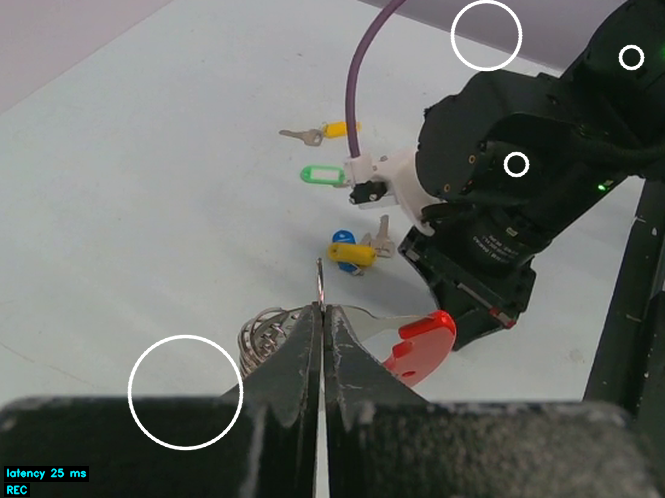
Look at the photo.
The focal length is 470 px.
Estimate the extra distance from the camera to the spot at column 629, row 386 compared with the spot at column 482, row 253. around 90 millimeters
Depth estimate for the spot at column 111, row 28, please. around 639 millimeters
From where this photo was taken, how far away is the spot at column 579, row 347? around 425 millimeters
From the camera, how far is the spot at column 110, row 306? around 423 millimeters
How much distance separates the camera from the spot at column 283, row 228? around 482 millimeters
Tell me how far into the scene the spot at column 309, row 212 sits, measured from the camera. around 496 millimeters
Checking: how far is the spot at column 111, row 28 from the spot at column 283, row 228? around 406 millimeters
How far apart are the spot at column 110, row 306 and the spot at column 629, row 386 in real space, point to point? around 468 millimeters
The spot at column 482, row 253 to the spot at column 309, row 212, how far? around 219 millimeters
